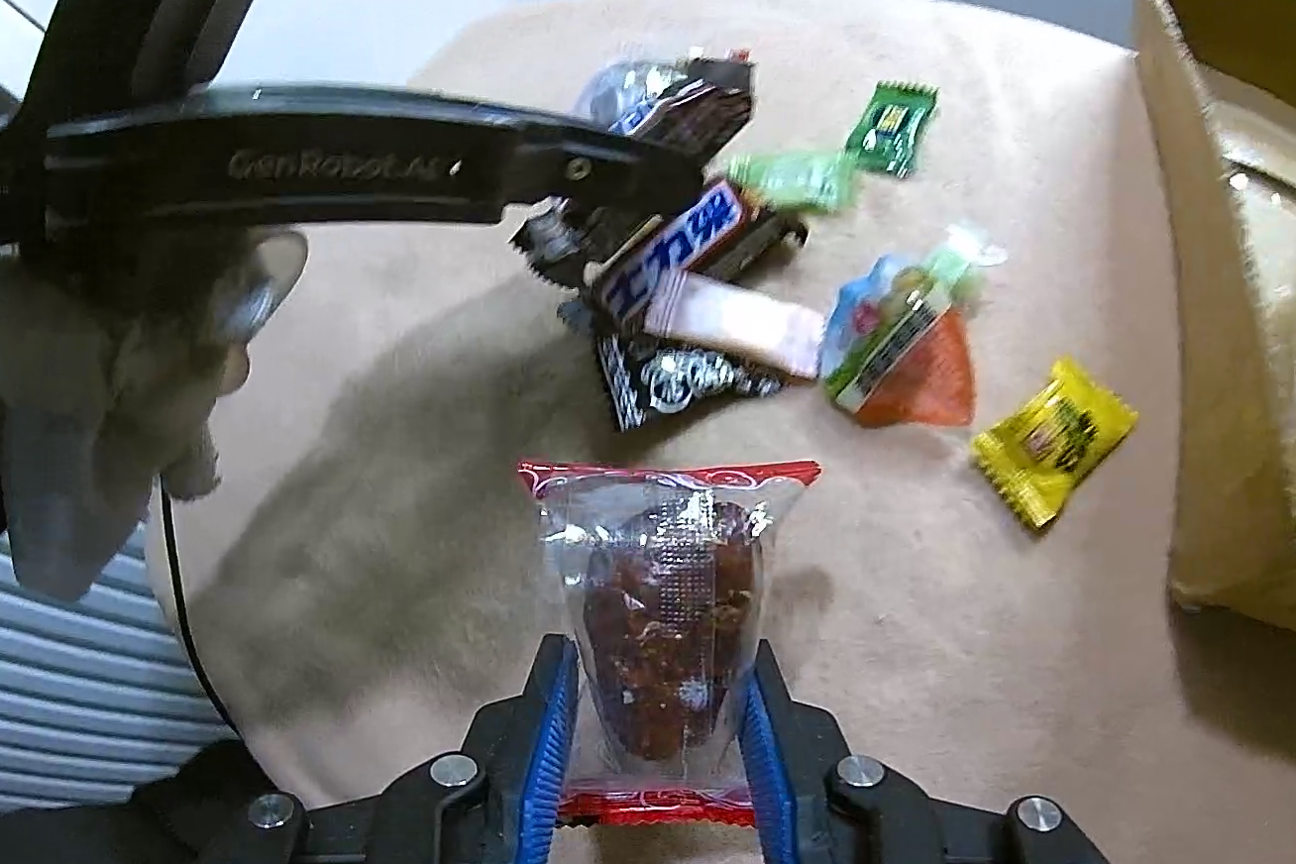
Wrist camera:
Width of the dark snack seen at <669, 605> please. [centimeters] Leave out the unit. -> 2.8
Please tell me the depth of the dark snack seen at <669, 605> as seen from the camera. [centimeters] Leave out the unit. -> 9.8
